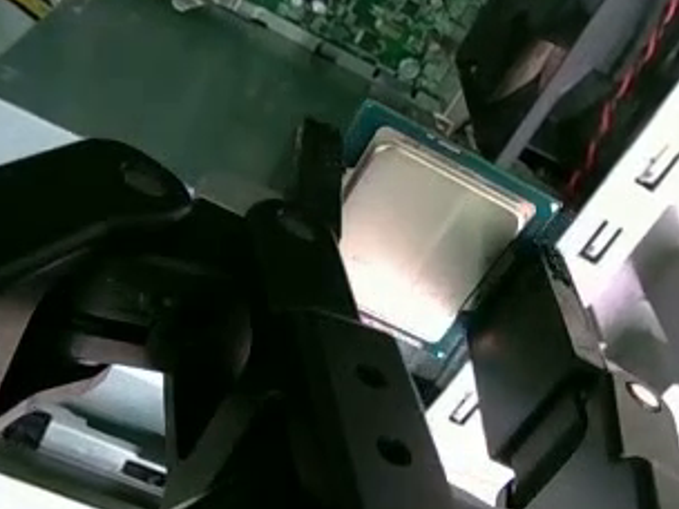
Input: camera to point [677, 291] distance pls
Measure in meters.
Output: Approximately 0.393 m.
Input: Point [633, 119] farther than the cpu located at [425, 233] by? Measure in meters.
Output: Approximately 0.050 m.
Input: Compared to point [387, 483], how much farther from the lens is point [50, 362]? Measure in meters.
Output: Approximately 0.028 m.
